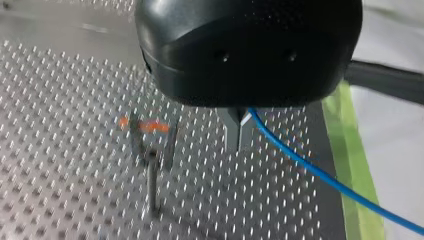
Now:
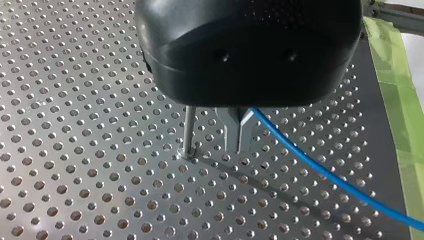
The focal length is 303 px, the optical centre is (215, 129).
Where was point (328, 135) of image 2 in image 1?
[282, 186]
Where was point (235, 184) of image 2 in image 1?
[197, 237]
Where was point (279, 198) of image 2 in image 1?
out of view
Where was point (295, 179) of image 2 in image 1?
[251, 231]
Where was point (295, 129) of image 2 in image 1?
[252, 182]
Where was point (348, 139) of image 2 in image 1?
[299, 190]
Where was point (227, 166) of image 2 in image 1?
[190, 220]
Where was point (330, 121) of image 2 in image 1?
[284, 173]
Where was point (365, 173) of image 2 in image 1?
[314, 222]
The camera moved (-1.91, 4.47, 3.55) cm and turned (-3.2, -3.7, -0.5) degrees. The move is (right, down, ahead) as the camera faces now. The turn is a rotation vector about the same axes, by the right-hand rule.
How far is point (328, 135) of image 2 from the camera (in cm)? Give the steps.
In image 1: (282, 186)
Lens distortion: small
With the camera's turn undone = (282, 186) rotated by (3.2, 3.7, 0.5) degrees = (302, 170)
Parallax in y = 170 - 135 = 35 px
Pixels from centre = 170 - 129 = 41 px
Depth = (focal length · move down - pixels from centre · move ahead) / parallax = (303 · 4.47 - 41 · 3.55) / 35 = (1354.41 - 145.55) / 35 = 1208.86 / 35 = 34.5 cm
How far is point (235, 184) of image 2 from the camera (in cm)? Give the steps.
In image 1: (197, 237)
Lens distortion: small
With the camera's turn undone = (197, 237) rotated by (3.2, 3.7, 0.5) degrees = (216, 218)
Parallax in y = 218 - 184 = 34 px
Pixels from centre = 218 - 129 = 89 px
Depth = (focal length · move down - pixels from centre · move ahead) / parallax = (303 · 4.47 - 89 · 3.55) / 34 = (1354.41 - 315.95) / 34 = 1038.46 / 34 = 30.5 cm
